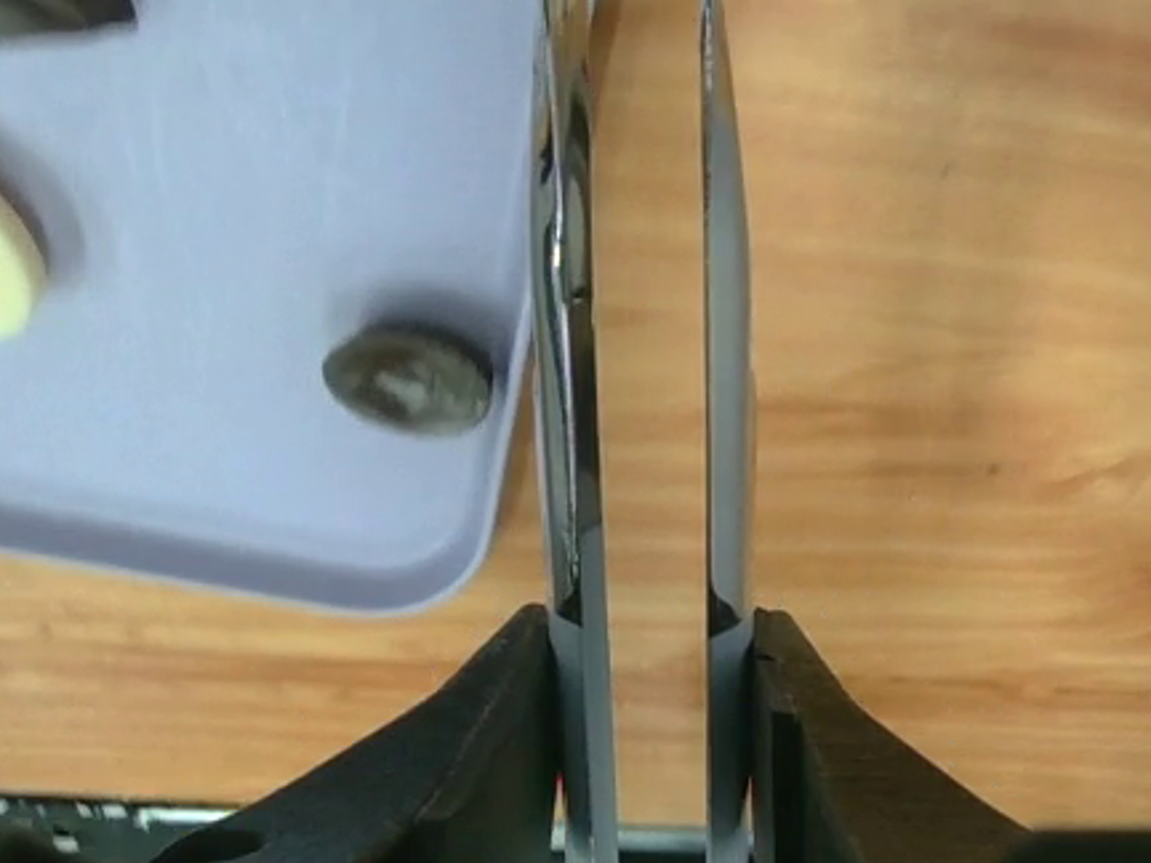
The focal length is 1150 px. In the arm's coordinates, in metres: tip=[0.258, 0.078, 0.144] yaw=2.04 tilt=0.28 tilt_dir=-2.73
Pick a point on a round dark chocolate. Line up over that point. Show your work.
Round dark chocolate: at (403, 371)
Spot straight below the gripper: (668, 249)
Error right in the image ≈ -0.059 m
Error up in the image ≈ -0.021 m
Image right, in the arm's axes = (cos(yaw), sin(yaw)) = (cos(2.04), sin(2.04)) = (-0.452, 0.892)
Image up, in the arm's axes = (-sin(yaw), cos(yaw)) = (-0.892, -0.452)
Move = error right * image right + error up * image up = -0.059 * (-0.452, 0.892) + (-0.021) * (-0.892, -0.452) = (0.045, -0.043) m
Goal = tip + move = (0.258, 0.078) + (0.045, -0.043) = (0.303, 0.035) m
Distance to move = sqrt(0.045^2 + (-0.043)^2) = 0.062 m
Already lined up (within 0.02 m)? 0.062 >= 0.02, so no
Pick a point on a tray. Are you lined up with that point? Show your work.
Tray: at (254, 150)
Spot straight below the gripper: (668, 249)
Error right in the image ≈ -0.087 m
Error up in the image ≈ 0.024 m
Image right, in the arm's axes = (cos(yaw), sin(yaw)) = (cos(2.04), sin(2.04)) = (-0.452, 0.892)
Image up, in the arm's axes = (-sin(yaw), cos(yaw)) = (-0.892, -0.452)
Move = error right * image right + error up * image up = -0.087 * (-0.452, 0.892) + 0.024 * (-0.892, -0.452) = (0.018, -0.088) m
Goal = tip + move = (0.258, 0.078) + (0.018, -0.088) = (0.276, -0.010) m
Distance to move = sqrt(0.018^2 + (-0.088)^2) = 0.090 m
Lined up (within 0.02 m)? 0.090 >= 0.02, so no
